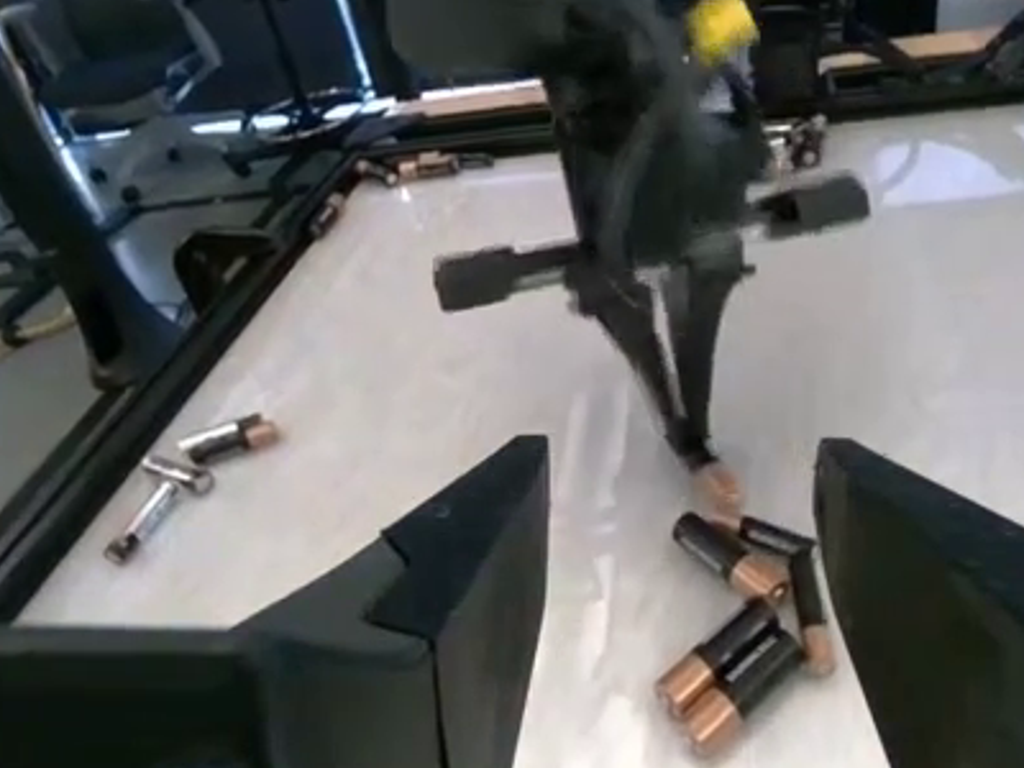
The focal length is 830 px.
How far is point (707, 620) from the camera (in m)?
0.305
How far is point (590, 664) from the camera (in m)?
0.299
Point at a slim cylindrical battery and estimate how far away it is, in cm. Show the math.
Location: (710, 544)
Opposite edges: (675, 524), (781, 596)
Span in the image = sqrt((781 - 675)**2 + (596 - 524)**2) = 128 px
True span ~ 4.9 cm
Depth = focal length * true span / span in the image = 830 * 4.9 / 128 = 31.8 cm
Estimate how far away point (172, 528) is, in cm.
39.6
